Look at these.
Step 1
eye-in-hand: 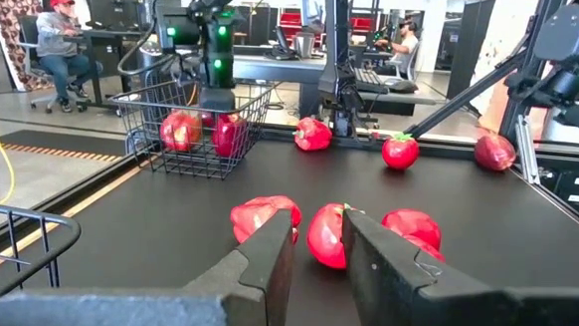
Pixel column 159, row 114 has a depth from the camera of 0.6m.
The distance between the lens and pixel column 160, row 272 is 0.3m.
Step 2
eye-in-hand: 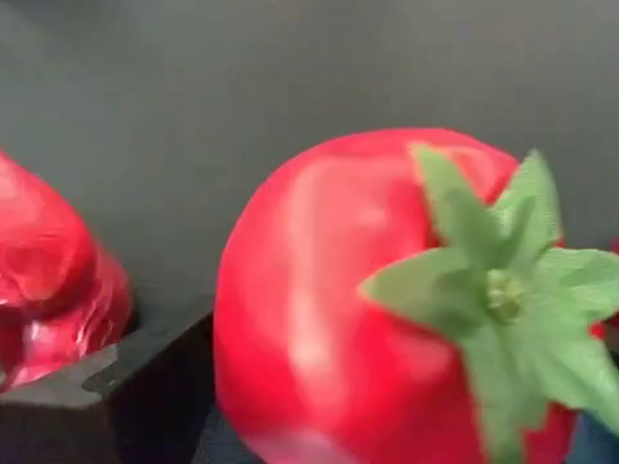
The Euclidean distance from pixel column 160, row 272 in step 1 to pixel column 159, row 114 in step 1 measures 0.4m.
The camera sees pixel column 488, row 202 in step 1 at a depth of 0.5m.
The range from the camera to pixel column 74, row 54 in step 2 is 0.2m.
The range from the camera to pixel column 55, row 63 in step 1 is 3.9m.
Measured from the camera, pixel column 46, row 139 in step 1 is 3.2m away.
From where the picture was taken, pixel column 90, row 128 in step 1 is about 3.6m away.
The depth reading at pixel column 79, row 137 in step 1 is 3.3m.
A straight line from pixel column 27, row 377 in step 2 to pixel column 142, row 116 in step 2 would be 0.1m long.
